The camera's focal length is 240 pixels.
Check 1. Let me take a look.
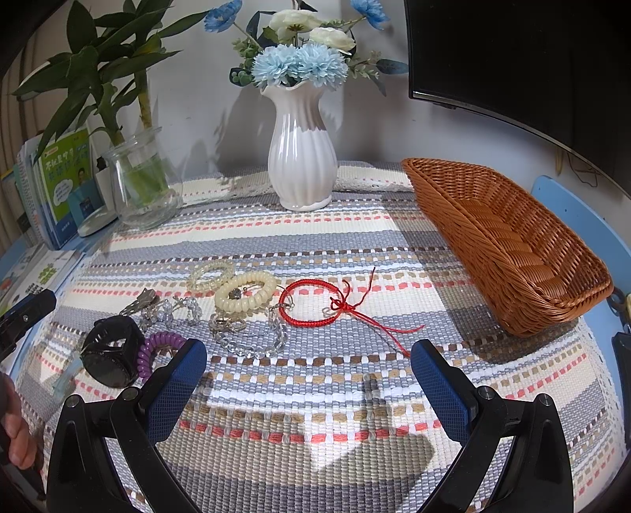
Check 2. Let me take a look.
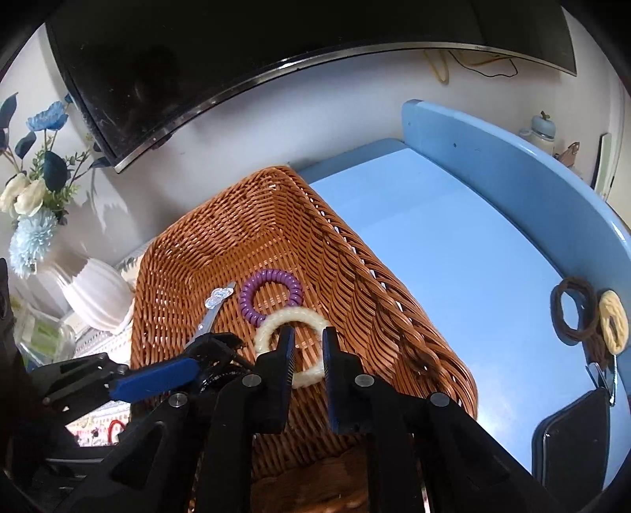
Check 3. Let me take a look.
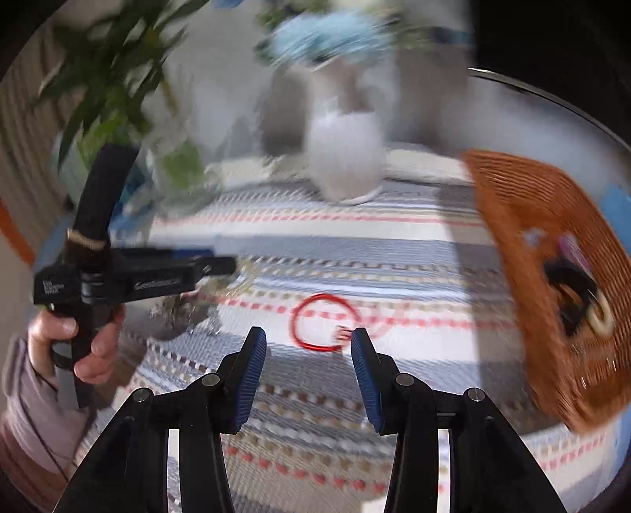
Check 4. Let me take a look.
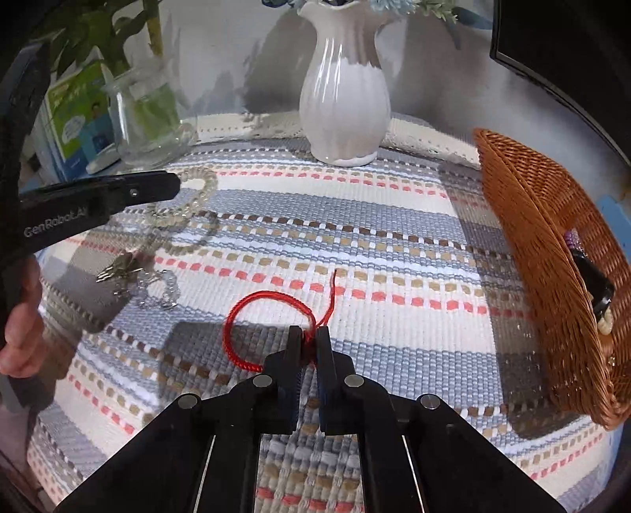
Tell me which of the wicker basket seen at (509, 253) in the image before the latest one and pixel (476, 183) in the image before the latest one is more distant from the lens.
I'd go with pixel (476, 183) in the image before the latest one.
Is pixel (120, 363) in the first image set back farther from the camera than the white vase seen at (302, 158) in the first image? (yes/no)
No
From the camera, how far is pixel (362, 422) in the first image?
I'd say 0.125 m.
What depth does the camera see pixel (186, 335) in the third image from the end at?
0.201 m or so.
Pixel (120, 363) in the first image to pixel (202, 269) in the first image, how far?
The distance is about 0.134 m.
